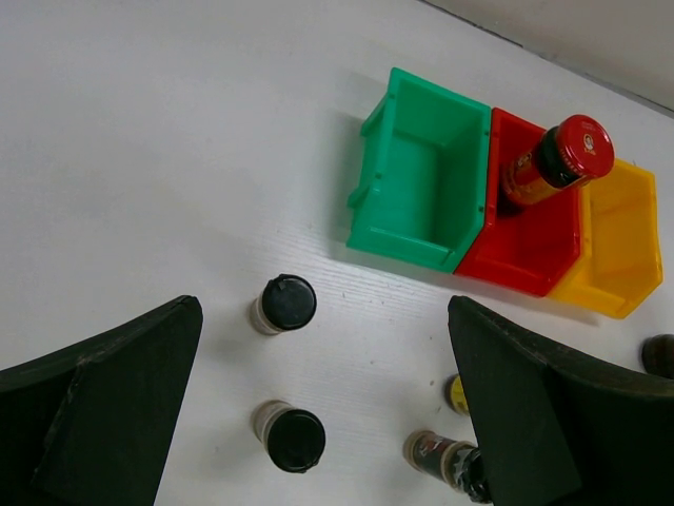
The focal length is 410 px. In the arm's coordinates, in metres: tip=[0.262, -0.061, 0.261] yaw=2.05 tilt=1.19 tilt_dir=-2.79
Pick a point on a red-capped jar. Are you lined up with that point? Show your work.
Red-capped jar: at (574, 153)
Where the gripper would land if lowered vertically: (251, 349)
Gap right in the image ≈ 0.271 m
Gap up in the image ≈ 0.172 m
Image right, in the arm's axes = (cos(yaw), sin(yaw)) = (cos(2.05), sin(2.05)) = (-0.461, 0.887)
Image up, in the arm's axes = (-sin(yaw), cos(yaw)) = (-0.887, -0.461)
Move = gap right × image right + gap up × image up = 0.271 × (-0.461, 0.887) + 0.172 × (-0.887, -0.461) = (-0.277, 0.161) m
Goal = tip + move = (0.262, -0.061) + (-0.277, 0.161) = (-0.015, 0.100) m
Length of the move = √((-0.277)² + 0.161²) = 0.320 m
Lined up (within 0.02 m)? 0.320 ≥ 0.02, so no
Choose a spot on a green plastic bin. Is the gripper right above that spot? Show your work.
Green plastic bin: at (417, 200)
Where the gripper would land if lowered vertically: (251, 349)
Gap right in the image ≈ 0.178 m
Gap up in the image ≈ 0.169 m
Image right, in the arm's axes = (cos(yaw), sin(yaw)) = (cos(2.05), sin(2.05)) = (-0.461, 0.887)
Image up, in the arm's axes = (-sin(yaw), cos(yaw)) = (-0.887, -0.461)
Move = gap right × image right + gap up × image up = 0.178 × (-0.461, 0.887) + 0.169 × (-0.887, -0.461) = (-0.232, 0.080) m
Goal = tip + move = (0.262, -0.061) + (-0.232, 0.080) = (0.030, 0.019) m
Length of the move = √((-0.232)² + 0.080²) = 0.245 m
Lined up (within 0.02 m)? 0.245 ≥ 0.02, so no
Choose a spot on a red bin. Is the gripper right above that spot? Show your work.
Red bin: at (522, 252)
Where the gripper would land if lowered vertically: (251, 349)
Gap right in the image ≈ 0.317 m
Gap up in the image ≈ 0.118 m
Image right, in the arm's axes = (cos(yaw), sin(yaw)) = (cos(2.05), sin(2.05)) = (-0.461, 0.887)
Image up, in the arm's axes = (-sin(yaw), cos(yaw)) = (-0.887, -0.461)
Move = gap right × image right + gap up × image up = 0.317 × (-0.461, 0.887) + 0.118 × (-0.887, -0.461) = (-0.251, 0.227) m
Goal = tip + move = (0.262, -0.061) + (-0.251, 0.227) = (0.011, 0.166) m
Length of the move = √((-0.251)² + 0.227²) = 0.338 m
Lined up (within 0.02 m)? 0.338 ≥ 0.02, so no
